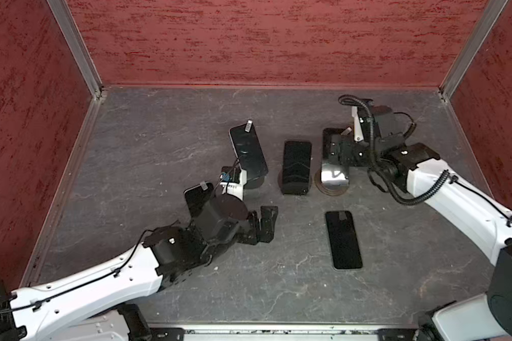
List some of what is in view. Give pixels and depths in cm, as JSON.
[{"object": "white-edged black phone", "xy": [345, 251], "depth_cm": 88.5}, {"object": "black phone on wooden stand", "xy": [296, 154], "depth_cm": 95.1}]
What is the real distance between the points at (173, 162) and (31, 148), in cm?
35.2
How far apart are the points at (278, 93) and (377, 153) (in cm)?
60.0
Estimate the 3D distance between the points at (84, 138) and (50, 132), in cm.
15.0
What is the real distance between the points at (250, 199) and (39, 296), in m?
0.58
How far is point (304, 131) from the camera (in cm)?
111.7
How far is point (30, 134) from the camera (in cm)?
90.9
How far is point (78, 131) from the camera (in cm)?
117.3
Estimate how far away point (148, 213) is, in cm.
95.4
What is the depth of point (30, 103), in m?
0.92
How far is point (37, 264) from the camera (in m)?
0.91
